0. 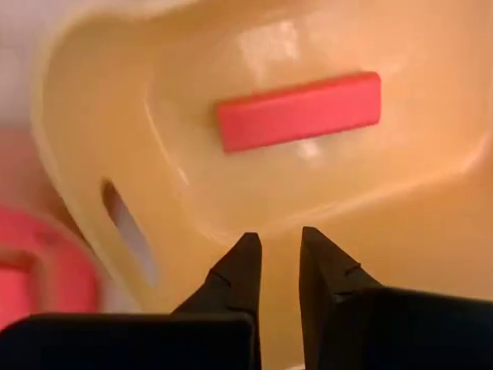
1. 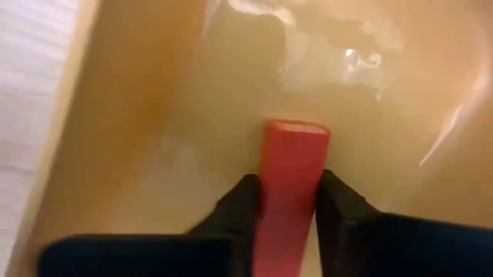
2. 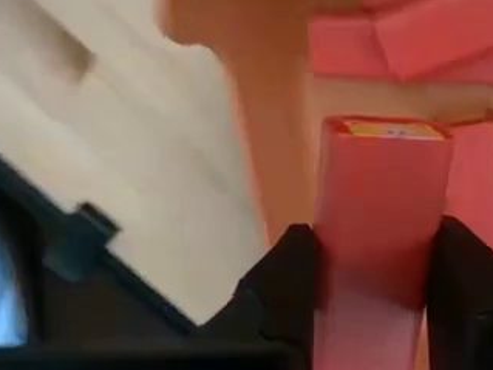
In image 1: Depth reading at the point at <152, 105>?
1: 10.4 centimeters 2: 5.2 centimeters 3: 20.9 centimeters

1

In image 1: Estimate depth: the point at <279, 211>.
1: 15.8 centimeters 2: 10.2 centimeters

2

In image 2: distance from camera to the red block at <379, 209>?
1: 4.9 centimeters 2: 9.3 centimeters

2

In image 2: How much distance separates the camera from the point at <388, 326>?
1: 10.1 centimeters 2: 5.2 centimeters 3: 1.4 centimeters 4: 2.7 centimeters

1

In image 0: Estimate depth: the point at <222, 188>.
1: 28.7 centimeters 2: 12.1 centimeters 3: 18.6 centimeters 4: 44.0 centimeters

3

